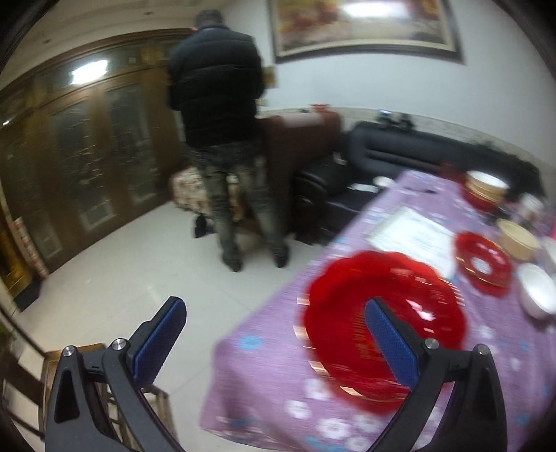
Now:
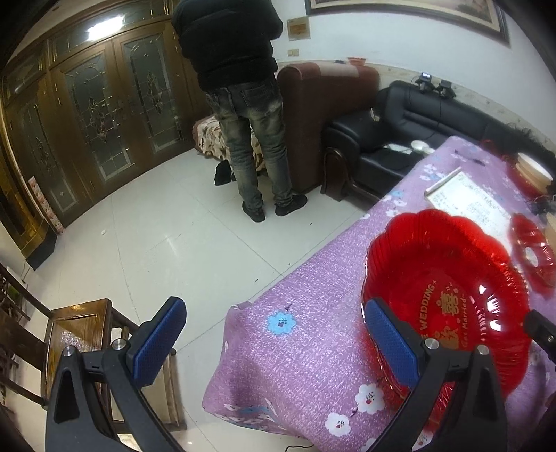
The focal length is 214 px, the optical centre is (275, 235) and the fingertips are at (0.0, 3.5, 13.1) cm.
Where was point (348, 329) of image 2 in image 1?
[300, 344]
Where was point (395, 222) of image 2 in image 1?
[330, 266]
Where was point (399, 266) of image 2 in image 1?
[334, 297]
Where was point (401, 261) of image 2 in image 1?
[336, 293]
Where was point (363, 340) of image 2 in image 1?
[312, 350]
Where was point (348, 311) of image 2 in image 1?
[300, 332]
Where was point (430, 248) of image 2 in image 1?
[364, 281]
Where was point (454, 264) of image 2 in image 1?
[389, 290]
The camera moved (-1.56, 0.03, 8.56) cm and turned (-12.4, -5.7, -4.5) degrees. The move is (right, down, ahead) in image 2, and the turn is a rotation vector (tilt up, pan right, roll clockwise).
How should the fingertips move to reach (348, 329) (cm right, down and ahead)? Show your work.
Match in image 1: (300, 344)
Lens distortion: too large to triangulate
Depth by eye ≈ 15.3 cm
Right of the camera ≈ 5.8 cm
Down from the camera ≈ 7.5 cm
Offset = (right, down, depth) - fingertips = (5.8, 7.5, 15.3) - (0.0, 3.5, 13.1) = (5.8, 4.0, 2.2) cm
Between the fingers? no
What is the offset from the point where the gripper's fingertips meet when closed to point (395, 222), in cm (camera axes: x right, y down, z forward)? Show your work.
Match in image 1: (330, 266)
Lens distortion: too large to triangulate
Depth by eye ≈ 16.9 cm
Right of the camera ≈ 10.6 cm
Down from the camera ≈ -1.2 cm
Offset = (right, down, depth) - fingertips = (10.6, -1.2, 16.9) - (0.0, 3.5, 13.1) = (10.6, -4.7, 3.8) cm
Between the fingers? no
